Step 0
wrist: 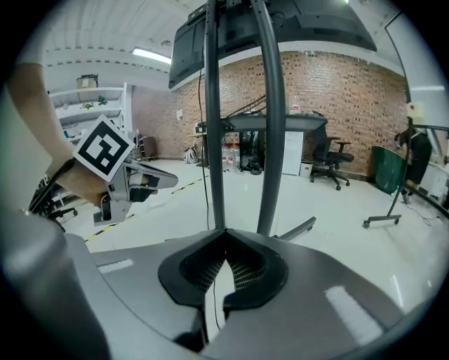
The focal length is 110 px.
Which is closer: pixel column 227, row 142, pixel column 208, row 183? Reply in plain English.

Pixel column 208, row 183 is nearer the lens.

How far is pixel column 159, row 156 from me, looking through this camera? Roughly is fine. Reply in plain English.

Close to 429 cm.

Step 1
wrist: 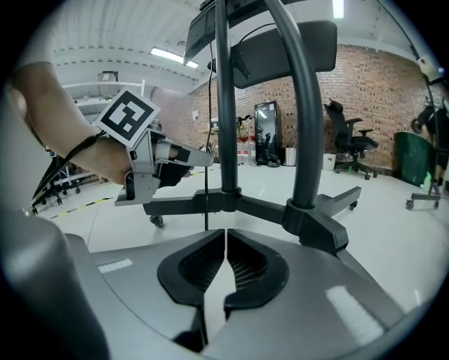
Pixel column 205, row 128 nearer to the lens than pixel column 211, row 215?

no

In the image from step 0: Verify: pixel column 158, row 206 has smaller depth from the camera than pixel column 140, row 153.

yes

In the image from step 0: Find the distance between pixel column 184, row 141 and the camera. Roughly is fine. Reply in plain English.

Close to 320 cm.

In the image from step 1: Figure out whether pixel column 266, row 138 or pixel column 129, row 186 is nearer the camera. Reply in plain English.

Pixel column 129, row 186 sits closer.

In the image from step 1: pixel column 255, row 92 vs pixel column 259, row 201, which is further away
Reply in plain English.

Pixel column 255, row 92, I'd say.

